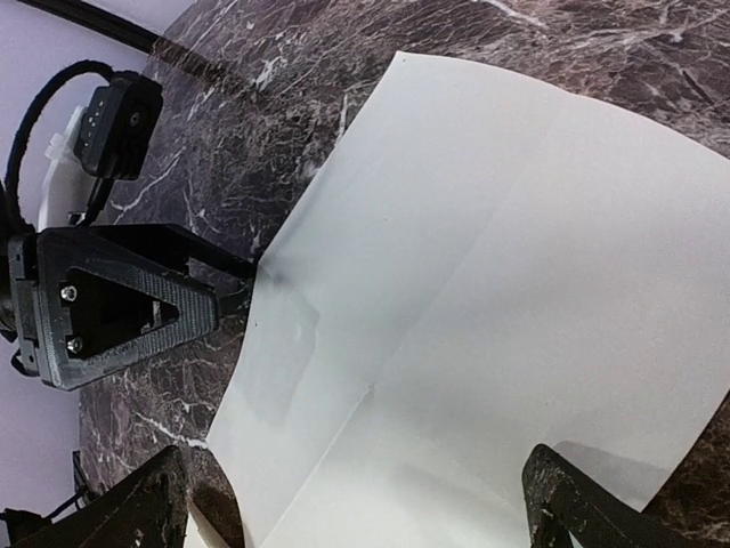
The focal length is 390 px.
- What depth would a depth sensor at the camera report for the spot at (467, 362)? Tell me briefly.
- The spot at (467, 362) sits 131 millimeters from the camera.
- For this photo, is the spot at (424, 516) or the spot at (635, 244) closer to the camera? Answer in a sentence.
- Weighing the spot at (424, 516) against the spot at (635, 244) for camera distance, the nearer is the spot at (635, 244).
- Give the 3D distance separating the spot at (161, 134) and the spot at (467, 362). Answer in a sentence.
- The distance separating the spot at (161, 134) and the spot at (467, 362) is roughly 390 millimeters.
